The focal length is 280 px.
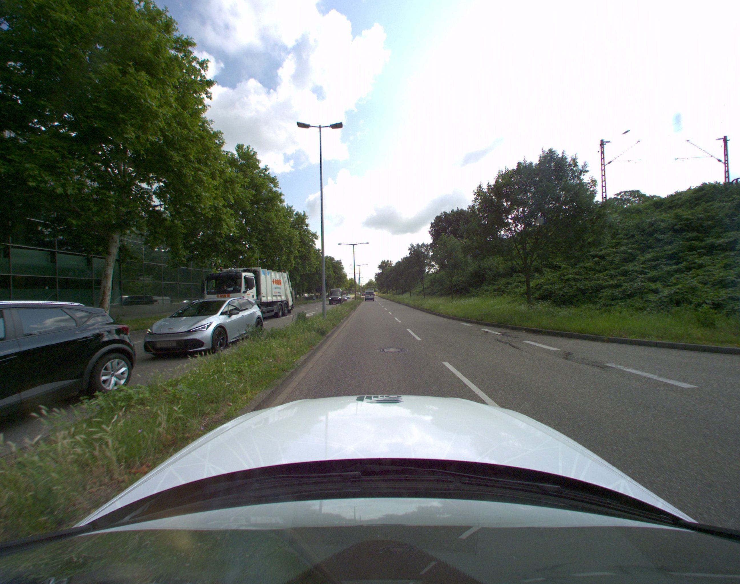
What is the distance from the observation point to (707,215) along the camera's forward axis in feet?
47.8

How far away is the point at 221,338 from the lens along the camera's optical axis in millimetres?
8381

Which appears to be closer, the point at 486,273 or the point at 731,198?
the point at 731,198

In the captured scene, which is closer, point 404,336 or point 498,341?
point 498,341

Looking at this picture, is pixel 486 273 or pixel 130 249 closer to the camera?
pixel 130 249

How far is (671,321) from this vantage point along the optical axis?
935 cm

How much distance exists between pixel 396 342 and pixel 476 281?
2619 centimetres

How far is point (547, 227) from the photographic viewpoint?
1395 cm

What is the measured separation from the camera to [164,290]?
72931mm

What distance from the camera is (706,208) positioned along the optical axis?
15169 mm

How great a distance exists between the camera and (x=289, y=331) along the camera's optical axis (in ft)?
30.7

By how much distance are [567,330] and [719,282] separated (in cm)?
676

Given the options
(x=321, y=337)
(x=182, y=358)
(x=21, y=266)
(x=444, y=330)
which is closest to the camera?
(x=182, y=358)

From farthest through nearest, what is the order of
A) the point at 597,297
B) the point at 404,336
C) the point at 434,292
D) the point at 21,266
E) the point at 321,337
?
the point at 434,292 → the point at 21,266 → the point at 597,297 → the point at 404,336 → the point at 321,337

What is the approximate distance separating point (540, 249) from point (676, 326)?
6.61 metres

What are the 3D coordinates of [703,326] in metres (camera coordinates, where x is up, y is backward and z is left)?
(-1.11, -8.56, -10.16)

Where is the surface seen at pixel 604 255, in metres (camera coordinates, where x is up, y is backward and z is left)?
(2.20, -17.80, -14.72)

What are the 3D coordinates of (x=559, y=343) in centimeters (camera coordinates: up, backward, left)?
(-155, -822, -547)

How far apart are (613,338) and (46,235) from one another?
27.0 metres

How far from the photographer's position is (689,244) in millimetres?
13910

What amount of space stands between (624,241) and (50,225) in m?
33.6

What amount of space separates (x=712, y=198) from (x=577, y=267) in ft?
27.9

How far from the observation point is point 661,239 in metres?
15.6
